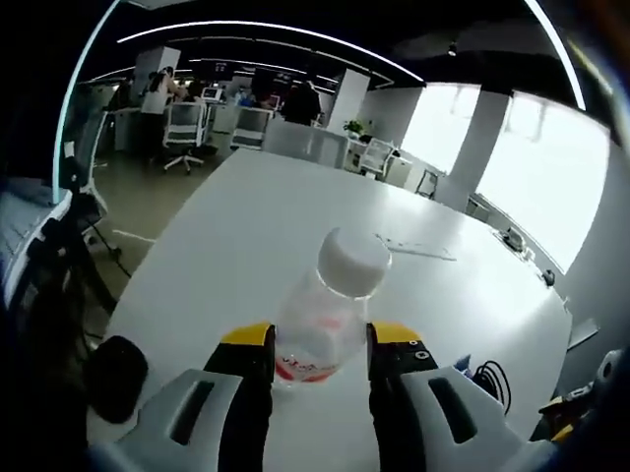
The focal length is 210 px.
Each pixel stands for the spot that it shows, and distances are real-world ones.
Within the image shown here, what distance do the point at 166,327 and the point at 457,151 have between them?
3.77m

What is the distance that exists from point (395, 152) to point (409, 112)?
1.70m

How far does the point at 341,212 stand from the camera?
1.800 ft

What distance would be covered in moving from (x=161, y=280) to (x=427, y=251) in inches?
23.39

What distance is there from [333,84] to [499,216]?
530.7 centimetres

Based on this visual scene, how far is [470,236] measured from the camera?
2.697 feet

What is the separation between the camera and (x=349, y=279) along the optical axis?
83mm

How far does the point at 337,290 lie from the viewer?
0.09m

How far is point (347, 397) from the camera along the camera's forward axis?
0.17m

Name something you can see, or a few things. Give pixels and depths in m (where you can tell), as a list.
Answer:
- thin flat strip [416, 249]: 0.511 m
- black cable [488, 380]
- clear plastic bottle [320, 319]

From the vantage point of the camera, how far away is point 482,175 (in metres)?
2.16

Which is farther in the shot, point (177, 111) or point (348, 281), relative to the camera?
point (177, 111)

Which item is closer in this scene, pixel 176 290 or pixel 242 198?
pixel 176 290

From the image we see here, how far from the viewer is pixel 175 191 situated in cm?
174.8

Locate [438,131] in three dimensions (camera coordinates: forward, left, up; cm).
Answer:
(307.8, -217.4, 191.2)

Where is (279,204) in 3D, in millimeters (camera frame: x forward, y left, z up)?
(481, 100, 71)

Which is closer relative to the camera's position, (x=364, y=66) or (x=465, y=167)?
(x=465, y=167)

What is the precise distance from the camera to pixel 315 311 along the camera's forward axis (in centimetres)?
9.0
